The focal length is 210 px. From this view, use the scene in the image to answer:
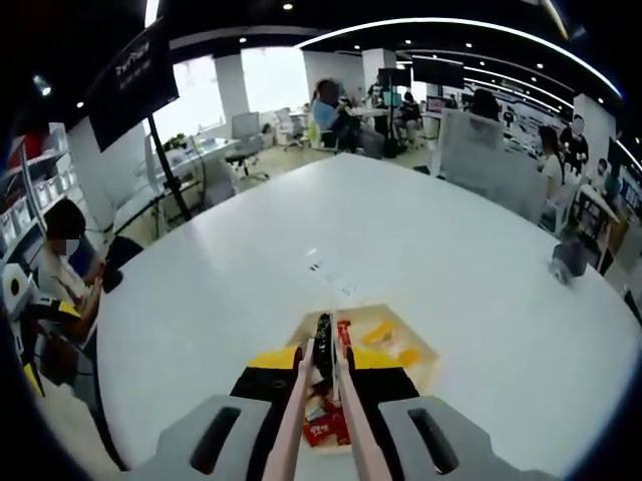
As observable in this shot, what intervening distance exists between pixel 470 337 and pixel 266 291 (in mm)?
363

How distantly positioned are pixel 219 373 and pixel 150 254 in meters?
0.495

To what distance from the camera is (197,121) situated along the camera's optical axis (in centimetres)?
317.8

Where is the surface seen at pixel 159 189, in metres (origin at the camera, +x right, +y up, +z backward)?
(-0.646, 0.227, -0.620)

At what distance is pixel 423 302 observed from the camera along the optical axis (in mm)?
322

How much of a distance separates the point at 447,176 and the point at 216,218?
0.849 metres

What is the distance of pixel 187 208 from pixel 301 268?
2.562ft

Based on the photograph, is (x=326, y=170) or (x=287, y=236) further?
(x=326, y=170)

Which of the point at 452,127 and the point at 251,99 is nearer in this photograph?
the point at 452,127

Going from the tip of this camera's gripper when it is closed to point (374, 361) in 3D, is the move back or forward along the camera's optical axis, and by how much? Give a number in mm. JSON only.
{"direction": "back", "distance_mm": 45}

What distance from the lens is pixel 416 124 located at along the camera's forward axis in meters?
3.392

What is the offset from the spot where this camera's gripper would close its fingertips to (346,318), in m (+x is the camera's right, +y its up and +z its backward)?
(0.019, -0.046, -0.166)

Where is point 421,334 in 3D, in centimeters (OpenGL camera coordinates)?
(14.6, -13.1, -27.9)

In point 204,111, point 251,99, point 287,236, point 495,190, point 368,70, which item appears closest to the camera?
point 287,236

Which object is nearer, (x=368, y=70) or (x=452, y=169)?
(x=452, y=169)

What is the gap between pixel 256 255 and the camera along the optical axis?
0.453 meters

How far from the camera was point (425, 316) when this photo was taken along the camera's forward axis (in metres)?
0.302

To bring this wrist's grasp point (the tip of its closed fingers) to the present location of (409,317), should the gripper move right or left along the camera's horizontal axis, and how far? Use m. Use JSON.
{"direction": "right", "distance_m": 0.122}

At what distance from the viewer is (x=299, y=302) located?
1.151ft

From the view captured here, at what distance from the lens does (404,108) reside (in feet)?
10.171

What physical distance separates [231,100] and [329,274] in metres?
4.859

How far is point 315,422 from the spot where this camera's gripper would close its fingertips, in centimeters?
16.4

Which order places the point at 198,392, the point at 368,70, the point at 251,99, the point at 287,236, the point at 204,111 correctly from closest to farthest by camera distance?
the point at 198,392, the point at 287,236, the point at 204,111, the point at 251,99, the point at 368,70

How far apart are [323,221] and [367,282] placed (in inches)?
8.42

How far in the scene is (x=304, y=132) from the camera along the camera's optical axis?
12.895ft

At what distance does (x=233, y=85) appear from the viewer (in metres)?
3.245

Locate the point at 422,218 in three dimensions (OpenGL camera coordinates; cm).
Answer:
(24.9, 7.4, -49.9)
